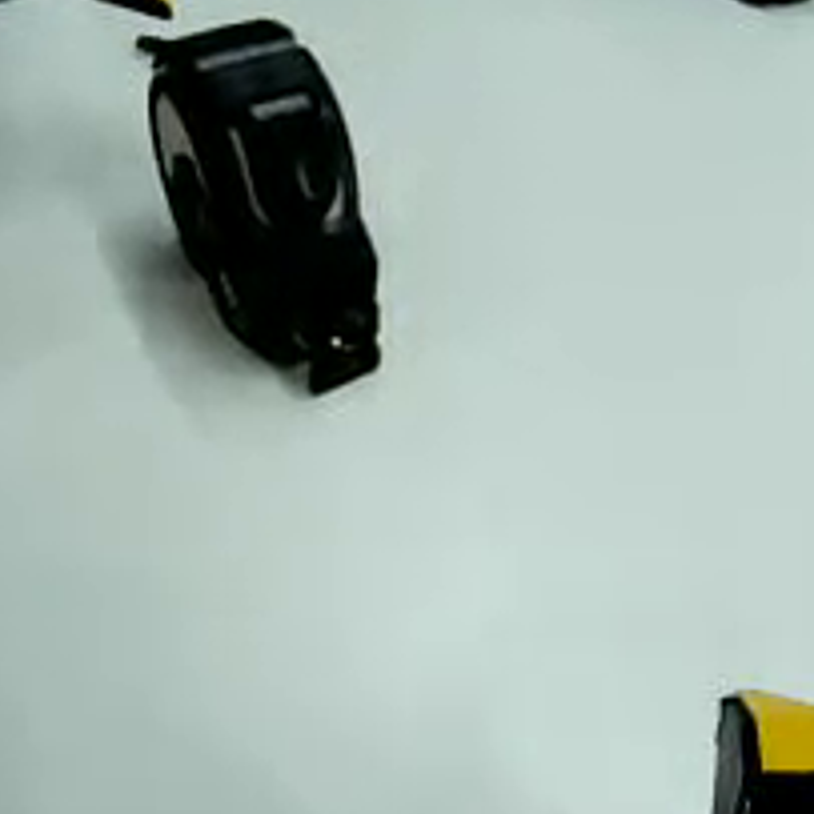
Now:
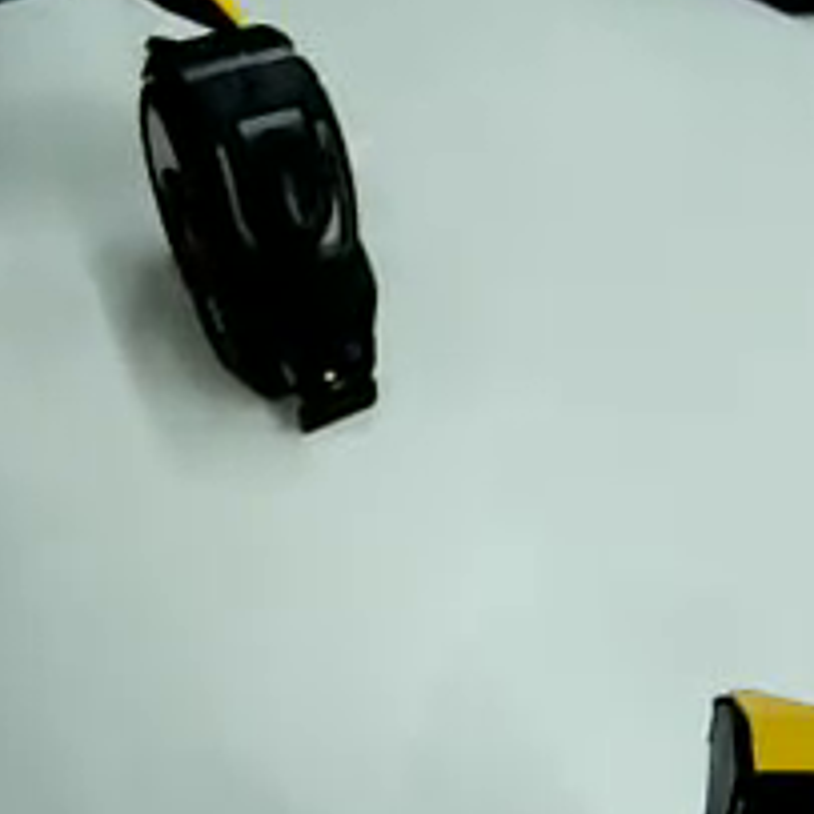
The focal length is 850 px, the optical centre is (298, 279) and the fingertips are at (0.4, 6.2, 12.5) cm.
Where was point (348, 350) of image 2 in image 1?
[352, 317]
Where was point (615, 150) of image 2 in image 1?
[592, 133]
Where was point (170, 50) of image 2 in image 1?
[171, 45]
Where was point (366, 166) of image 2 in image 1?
[359, 151]
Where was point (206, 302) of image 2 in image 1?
[218, 278]
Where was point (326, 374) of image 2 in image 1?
[333, 340]
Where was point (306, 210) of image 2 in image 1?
[316, 187]
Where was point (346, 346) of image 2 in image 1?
[350, 314]
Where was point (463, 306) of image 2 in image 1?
[456, 280]
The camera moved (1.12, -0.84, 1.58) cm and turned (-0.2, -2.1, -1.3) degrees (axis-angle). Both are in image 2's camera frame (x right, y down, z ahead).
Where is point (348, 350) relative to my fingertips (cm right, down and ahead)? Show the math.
Match in image 1: (352, 317)
Lens distortion: small
Corrected for the turn = (352, 317) rotated by (0.2, 2.1, 1.3) degrees = (383, 316)
Disparity in x = 383 − 348 = 35 px
Pixels from centre = 383 − 298 = 85 px
Depth = (focal length × move right − pixels from centre × move ahead) / disparity = (850 × 1.12 − 85 × 1.58) / 35 = (952 − 134.3) / 35 = 817.7 / 35 = 23.4 cm
Right of the camera = (x − centre x) × depth / focal length = (348 − 298) × 23.4 / 850 = 1.4 cm
Down from the camera = (y − centre y) × depth / focal length = (350 − 279) × 23.4 / 850 = 2.0 cm
From the fingertips = (right, down, depth) − fingertips = (1.4, 2.0, 23.4) − (0.4, 6.2, 12.5) = (1.0, -4.2, 10.9) cm
Would closing now pinch that exact spot? no
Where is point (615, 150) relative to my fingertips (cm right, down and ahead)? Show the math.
Match in image 1: (592, 133)
Lens distortion: too large to triangulate
Estimated depth ≈ 32.3 cm
Right of the camera ≈ 12.8 cm
Down from the camera ≈ -5.2 cm
From the fingertips = (right, down, depth) − fingertips = (12.8, -5.2, 32.3) − (0.4, 6.2, 12.5) = (12.4, -11.4, 19.8) cm
Would closing now pinch that exact spot? no
